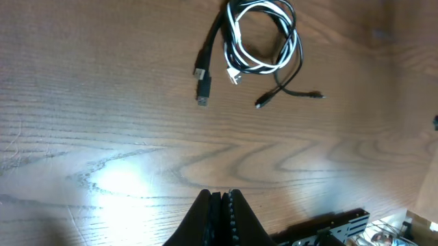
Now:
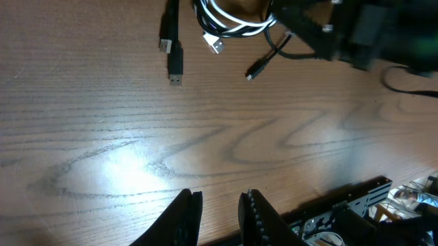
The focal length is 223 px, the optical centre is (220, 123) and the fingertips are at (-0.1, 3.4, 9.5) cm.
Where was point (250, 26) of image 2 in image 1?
[265, 67]
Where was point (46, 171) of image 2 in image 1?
[84, 166]
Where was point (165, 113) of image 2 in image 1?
[188, 127]
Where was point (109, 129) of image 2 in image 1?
[142, 136]
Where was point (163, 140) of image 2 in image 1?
[183, 151]
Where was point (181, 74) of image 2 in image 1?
[207, 97]
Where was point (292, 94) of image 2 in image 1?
[290, 124]
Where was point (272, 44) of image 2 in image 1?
[278, 82]
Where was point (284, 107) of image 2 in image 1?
[282, 134]
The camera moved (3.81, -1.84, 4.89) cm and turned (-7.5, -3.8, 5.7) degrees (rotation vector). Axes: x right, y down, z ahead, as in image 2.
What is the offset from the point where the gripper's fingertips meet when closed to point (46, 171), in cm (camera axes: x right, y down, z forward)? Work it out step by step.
Same point in image 1: (84, 166)
Lens distortion: small
With the camera's turn undone = (84, 166) rotated by (7.5, 3.8, -5.7) degrees = (109, 147)
Disparity in x = 109 − 46 = 63 px
Pixels from centre = 109 − 220 = -111 px
Depth = (focal length × move right − pixels from centre × move ahead) ÷ disparity = (223 × 3.81 − (-111) × 4.89) ÷ 63 = (849.63 − (-542.79)) ÷ 63 = 1392.42 ÷ 63 = 22.1 cm
Right of the camera ≈ -17.5 cm
Down from the camera ≈ 4.9 cm
Offset = (right, down, depth) − fingertips = (-17.5, 4.9, 22.1) − (-0.1, 3.4, 9.5) = (-17.4, 1.5, 12.6) cm
Would the fingertips close on that exact spot? no
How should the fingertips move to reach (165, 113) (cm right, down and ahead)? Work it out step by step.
Same point in image 1: (188, 127)
Lens distortion: small
With the camera's turn undone = (188, 127) rotated by (7.5, 3.8, -5.7) degrees = (202, 100)
Disparity in x = 202 − 165 = 37 px
Pixels from centre = 202 − 220 = -18 px
Depth = (focal length × move right − pixels from centre × move ahead) ÷ disparity = (223 × 3.81 − (-18) × 4.89) ÷ 37 = (849.63 − (-88.02)) ÷ 37 = 937.65 ÷ 37 = 25.3 cm
Right of the camera = (x − centre x) × depth ÷ focal length = (165 − 220) × 25.3 ÷ 223 = -6.2 cm
Down from the camera = (y − centre y) × depth ÷ focal length = (113 − 123) × 25.3 ÷ 223 = -1.1 cm
Offset = (right, down, depth) − fingertips = (-6.2, -1.1, 25.3) − (-0.1, 3.4, 9.5) = (-6.1, -4.5, 15.8) cm
Would the fingertips close on that exact spot? no
